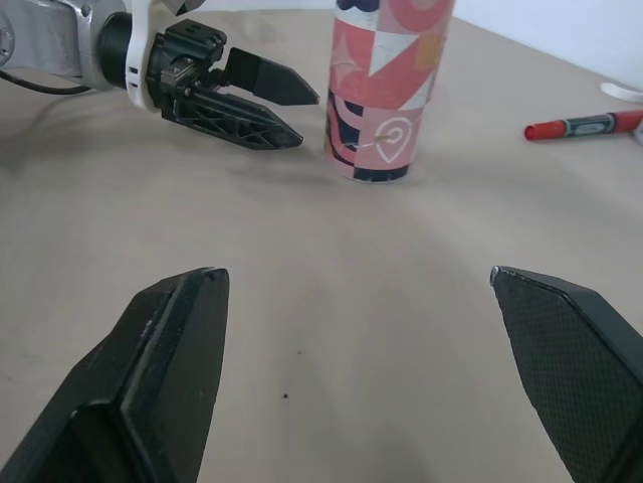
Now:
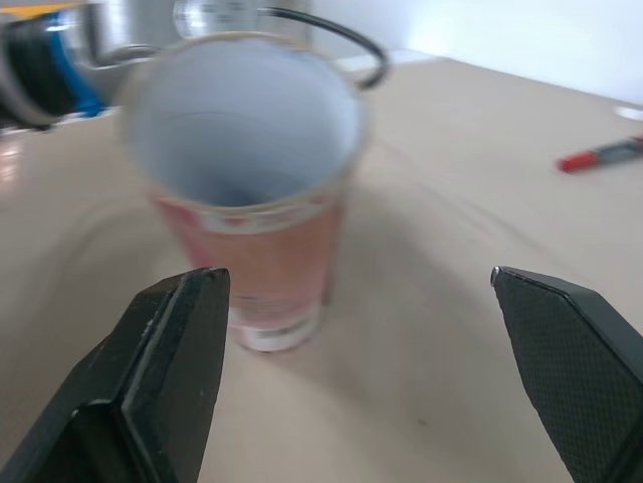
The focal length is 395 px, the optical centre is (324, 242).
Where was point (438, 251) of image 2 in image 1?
[368, 206]
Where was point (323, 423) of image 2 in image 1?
hidden
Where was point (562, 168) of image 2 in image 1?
[529, 138]
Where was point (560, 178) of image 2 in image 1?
[524, 148]
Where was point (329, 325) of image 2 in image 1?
hidden
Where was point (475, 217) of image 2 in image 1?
[421, 176]
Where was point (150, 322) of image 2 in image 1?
on the gripper
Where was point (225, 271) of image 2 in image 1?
on the gripper
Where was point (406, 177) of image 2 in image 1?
hidden
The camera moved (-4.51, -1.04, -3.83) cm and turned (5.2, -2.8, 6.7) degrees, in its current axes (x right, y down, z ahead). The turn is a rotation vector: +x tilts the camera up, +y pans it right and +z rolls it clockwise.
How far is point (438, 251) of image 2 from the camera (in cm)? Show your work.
In image 1: (368, 206)
Lens distortion: small
Without the rotation = (368, 206) rotated by (-5.2, 2.8, -6.7) degrees = (385, 236)
Disparity in x = 385 - 438 = -53 px
Pixels from centre = 385 - 324 = 61 px
Depth = (focal length · move right - pixels from centre · move ahead) / disparity = (395 · (-4.51) - 61 · (-3.83)) / (-53) = (-1781.45 - (-233.63)) / (-53) = -1547.82 / (-53) = 29.2 cm
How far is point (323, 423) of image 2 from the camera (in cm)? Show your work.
In image 1: hidden, so can't triangulate
Depth ≈ 18.4 cm
